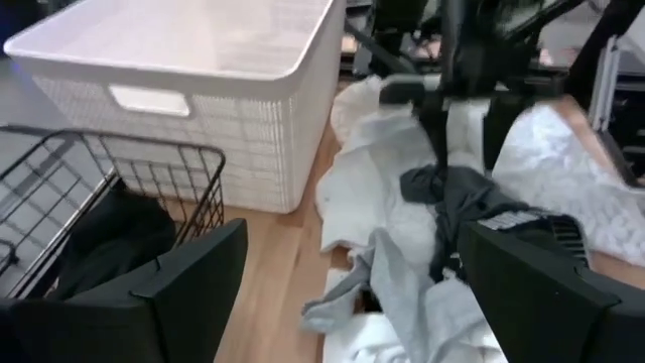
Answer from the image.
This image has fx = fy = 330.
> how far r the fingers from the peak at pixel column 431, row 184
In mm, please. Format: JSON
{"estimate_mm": 325}
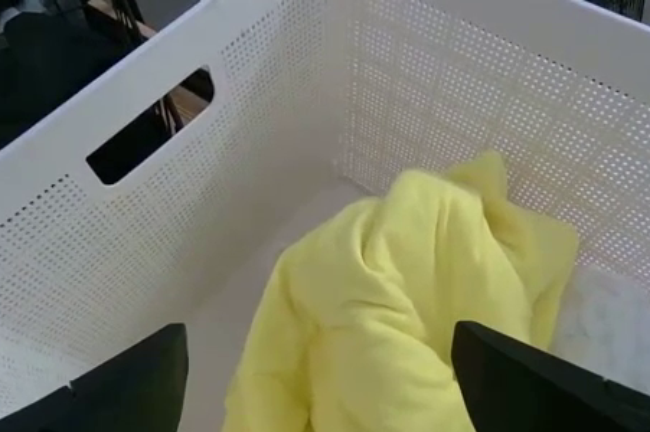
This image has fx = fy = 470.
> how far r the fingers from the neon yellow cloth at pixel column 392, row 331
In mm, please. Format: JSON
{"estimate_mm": 109}
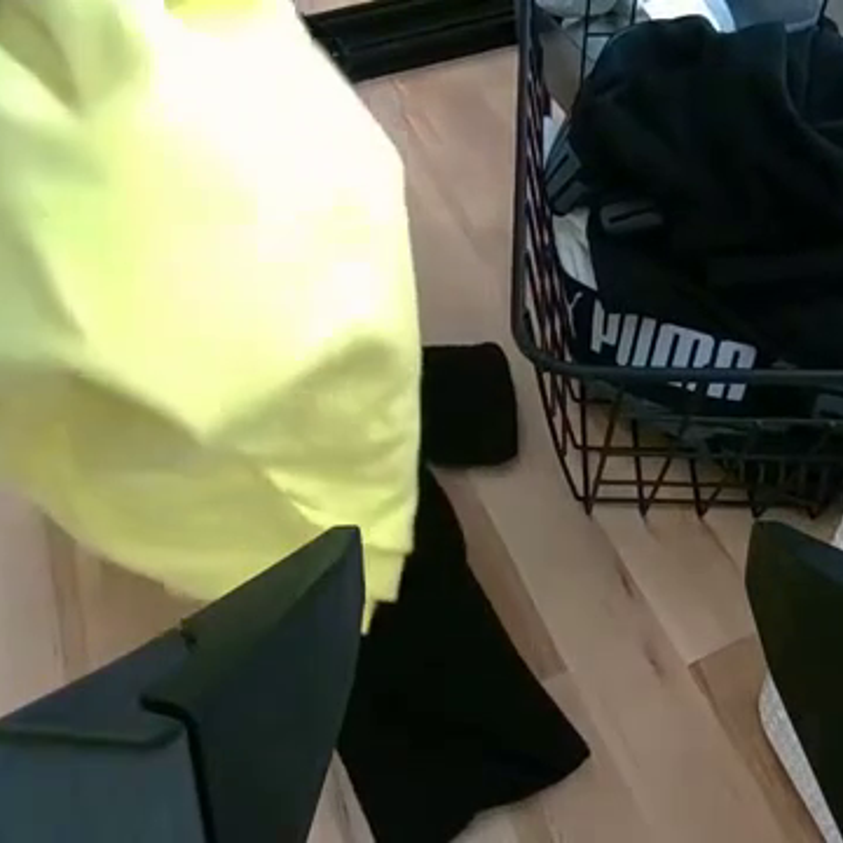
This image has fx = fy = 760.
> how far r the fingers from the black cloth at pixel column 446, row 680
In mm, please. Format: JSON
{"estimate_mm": 205}
